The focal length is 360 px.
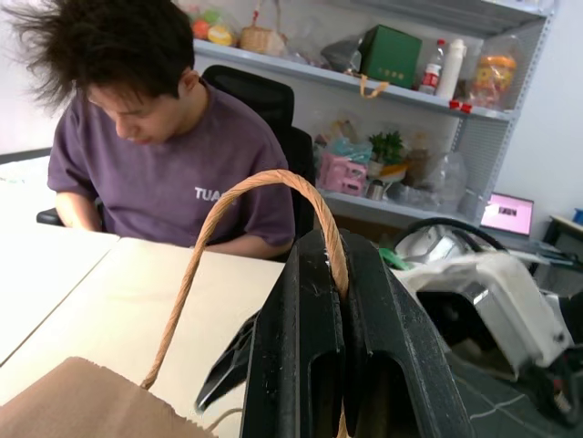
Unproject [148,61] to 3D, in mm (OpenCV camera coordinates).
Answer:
(-209, -230, 520)

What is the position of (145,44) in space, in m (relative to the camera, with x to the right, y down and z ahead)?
(-0.208, -0.249, 0.506)

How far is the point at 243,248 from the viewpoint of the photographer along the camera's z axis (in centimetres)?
78.0

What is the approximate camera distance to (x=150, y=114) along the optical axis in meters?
0.601

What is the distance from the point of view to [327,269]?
2.80 inches

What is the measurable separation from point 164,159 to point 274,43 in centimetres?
92.3

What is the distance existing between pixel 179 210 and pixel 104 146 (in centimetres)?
20.6

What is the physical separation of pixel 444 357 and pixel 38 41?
64.0 cm

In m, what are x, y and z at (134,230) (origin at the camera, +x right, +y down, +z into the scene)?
(-0.362, 0.026, 0.824)

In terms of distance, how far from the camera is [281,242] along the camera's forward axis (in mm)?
807

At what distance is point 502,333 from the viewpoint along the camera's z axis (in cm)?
15.3

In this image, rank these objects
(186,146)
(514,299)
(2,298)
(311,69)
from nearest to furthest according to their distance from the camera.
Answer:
(514,299) → (2,298) → (186,146) → (311,69)

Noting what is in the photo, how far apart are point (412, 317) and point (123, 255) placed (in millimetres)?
579

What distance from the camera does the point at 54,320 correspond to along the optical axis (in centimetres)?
40.0

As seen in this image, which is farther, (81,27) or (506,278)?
(81,27)

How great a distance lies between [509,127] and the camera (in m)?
1.477

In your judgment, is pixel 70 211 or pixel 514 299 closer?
pixel 514 299

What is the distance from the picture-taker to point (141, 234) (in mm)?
823

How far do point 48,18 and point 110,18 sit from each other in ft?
0.290

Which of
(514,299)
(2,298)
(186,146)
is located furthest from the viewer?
(186,146)

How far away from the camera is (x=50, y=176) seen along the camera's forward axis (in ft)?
2.778

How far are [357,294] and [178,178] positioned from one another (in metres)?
0.730

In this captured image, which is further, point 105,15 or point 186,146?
point 186,146
